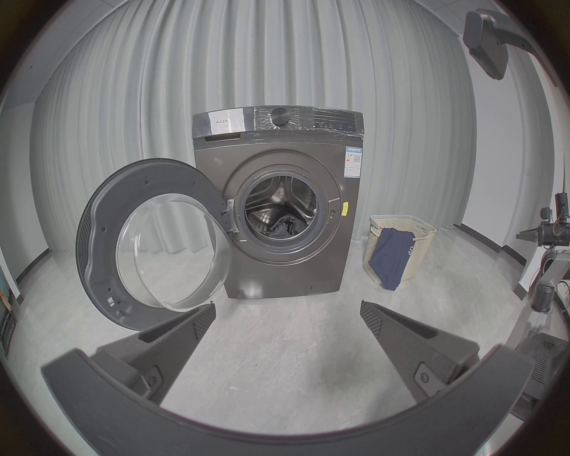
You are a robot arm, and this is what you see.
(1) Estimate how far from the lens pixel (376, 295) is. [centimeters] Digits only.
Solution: 73.9
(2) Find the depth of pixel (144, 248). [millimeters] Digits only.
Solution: 1016
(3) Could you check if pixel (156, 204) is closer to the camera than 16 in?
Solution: Yes.
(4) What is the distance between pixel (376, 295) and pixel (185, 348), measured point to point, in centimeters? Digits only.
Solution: 94.1
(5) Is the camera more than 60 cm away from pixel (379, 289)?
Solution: Yes.
